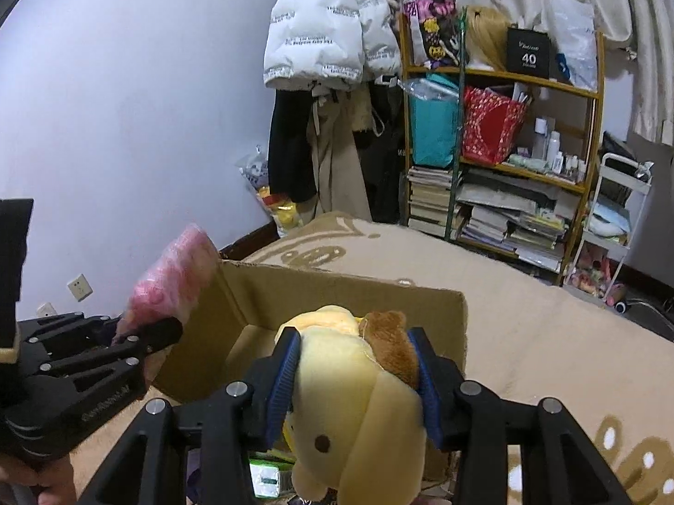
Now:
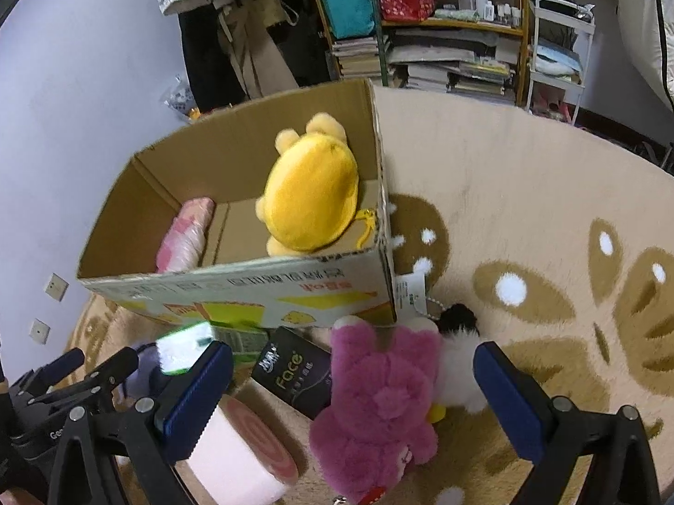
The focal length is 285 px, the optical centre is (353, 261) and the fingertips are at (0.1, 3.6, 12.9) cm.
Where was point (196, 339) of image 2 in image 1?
[259, 478]
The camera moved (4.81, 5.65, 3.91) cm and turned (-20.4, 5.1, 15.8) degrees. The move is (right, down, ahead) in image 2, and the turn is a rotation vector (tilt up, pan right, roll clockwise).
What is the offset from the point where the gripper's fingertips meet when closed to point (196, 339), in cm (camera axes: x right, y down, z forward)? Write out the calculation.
In image 1: (259, 478)
Lens distortion: too large to triangulate
Estimated depth ≈ 14.5 cm
Right of the camera ≈ -9.3 cm
Down from the camera ≈ 4.6 cm
From the fingertips = (right, down, depth) - fingertips = (-9.3, 4.6, 14.5) - (0.1, 3.6, 12.9) = (-9.4, 1.0, 1.6) cm
Between the fingers? no
